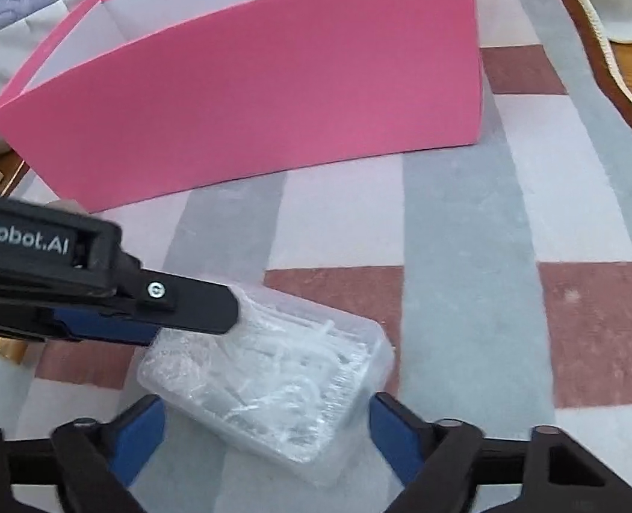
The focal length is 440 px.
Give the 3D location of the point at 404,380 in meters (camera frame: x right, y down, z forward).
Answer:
(0.036, 0.049, 0.173)

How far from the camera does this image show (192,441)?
17.5cm

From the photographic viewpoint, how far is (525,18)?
0.299m

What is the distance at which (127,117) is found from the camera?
0.227 m

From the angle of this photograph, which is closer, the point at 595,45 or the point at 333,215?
the point at 333,215

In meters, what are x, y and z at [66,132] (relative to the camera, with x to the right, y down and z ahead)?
(-0.147, -0.079, 0.233)

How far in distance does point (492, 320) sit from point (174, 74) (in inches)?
7.46

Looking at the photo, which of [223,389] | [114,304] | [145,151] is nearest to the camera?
[114,304]

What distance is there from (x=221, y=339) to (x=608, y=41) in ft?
1.142

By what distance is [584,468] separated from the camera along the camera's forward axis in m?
0.068

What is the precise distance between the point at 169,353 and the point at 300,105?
0.473 ft

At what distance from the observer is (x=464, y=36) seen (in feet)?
0.609

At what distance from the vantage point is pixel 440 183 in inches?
9.12

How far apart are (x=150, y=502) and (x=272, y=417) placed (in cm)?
8.7

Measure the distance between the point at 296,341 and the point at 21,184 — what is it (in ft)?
1.229

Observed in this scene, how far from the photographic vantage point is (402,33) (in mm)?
188

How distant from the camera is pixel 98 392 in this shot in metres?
0.201

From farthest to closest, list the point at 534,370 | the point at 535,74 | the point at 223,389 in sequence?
the point at 535,74 > the point at 534,370 > the point at 223,389

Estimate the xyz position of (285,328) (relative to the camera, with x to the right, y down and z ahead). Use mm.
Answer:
(-10, 23, 141)

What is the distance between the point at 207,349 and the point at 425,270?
0.352 ft

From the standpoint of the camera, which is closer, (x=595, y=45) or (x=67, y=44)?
(x=595, y=45)

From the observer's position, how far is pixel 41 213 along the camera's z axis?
0.090 m
